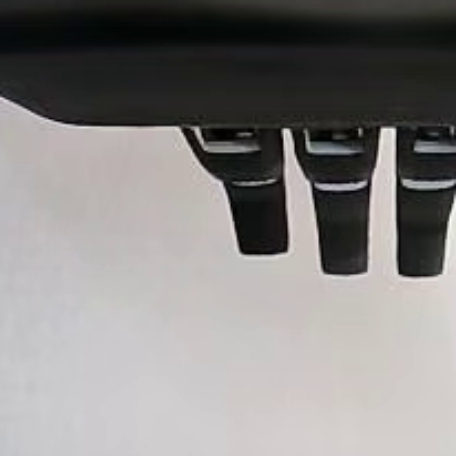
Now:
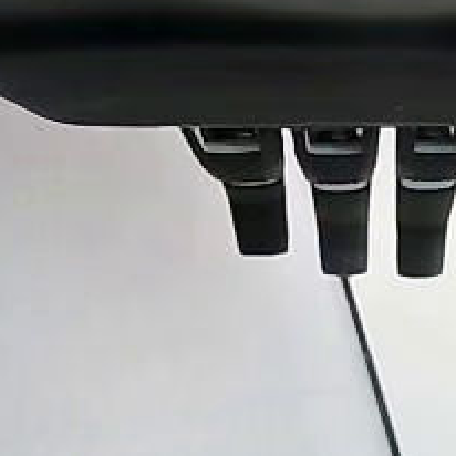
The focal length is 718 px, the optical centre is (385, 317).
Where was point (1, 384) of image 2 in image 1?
[226, 426]
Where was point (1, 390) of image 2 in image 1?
[226, 432]
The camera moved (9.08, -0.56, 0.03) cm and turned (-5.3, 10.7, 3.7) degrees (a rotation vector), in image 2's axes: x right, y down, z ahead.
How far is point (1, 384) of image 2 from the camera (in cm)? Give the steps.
Match in image 1: (226, 426)
Lens distortion: small
Without the rotation = (226, 426) rotated by (5.3, -10.7, -3.7) degrees = (86, 378)
Parallax in x = 86 - 1 = 85 px
Pixels from centre = 86 - 385 = -299 px
Depth = (focal length * move right - pixels from centre * move ahead) / parallax = (718 * 9.08 - (-299) * 0.03) / 85 = (6519.44 - (-8.97)) / 85 = 6528.41 / 85 = 76.8 cm
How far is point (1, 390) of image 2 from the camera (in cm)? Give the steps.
Match in image 1: (226, 432)
Lens distortion: small
Without the rotation = (226, 432) rotated by (5.3, -10.7, -3.7) degrees = (86, 384)
Parallax in x = 86 - 1 = 85 px
Pixels from centre = 86 - 385 = -299 px
Depth = (focal length * move right - pixels from centre * move ahead) / parallax = (718 * 9.08 - (-299) * 0.03) / 85 = (6519.44 - (-8.97)) / 85 = 6528.41 / 85 = 76.8 cm
